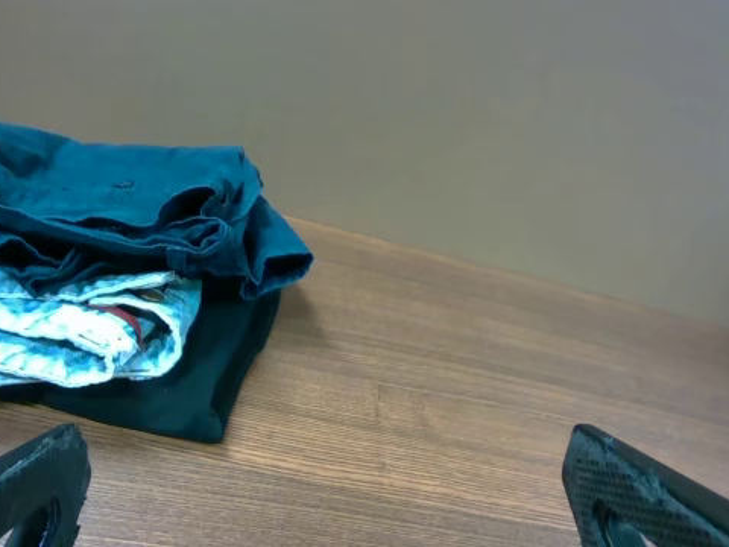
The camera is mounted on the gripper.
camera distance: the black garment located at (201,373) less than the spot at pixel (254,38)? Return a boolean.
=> true
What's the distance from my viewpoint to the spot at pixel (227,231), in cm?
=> about 30 cm
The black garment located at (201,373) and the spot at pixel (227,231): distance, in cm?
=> about 9 cm
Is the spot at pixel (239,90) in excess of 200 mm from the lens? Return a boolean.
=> true
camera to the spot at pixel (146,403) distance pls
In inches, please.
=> about 11 in
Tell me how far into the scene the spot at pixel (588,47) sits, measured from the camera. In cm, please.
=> about 53 cm
